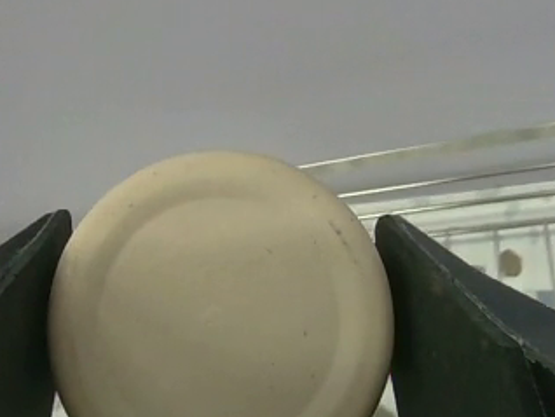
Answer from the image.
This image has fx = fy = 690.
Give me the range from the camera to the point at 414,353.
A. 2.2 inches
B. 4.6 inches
B
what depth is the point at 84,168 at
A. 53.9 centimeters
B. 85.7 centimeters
A
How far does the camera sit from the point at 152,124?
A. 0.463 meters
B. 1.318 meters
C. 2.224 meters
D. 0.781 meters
A
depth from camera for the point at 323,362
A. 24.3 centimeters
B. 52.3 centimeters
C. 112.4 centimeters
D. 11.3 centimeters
D
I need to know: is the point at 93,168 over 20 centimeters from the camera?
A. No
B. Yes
B
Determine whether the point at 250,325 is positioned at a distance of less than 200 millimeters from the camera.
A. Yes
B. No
A
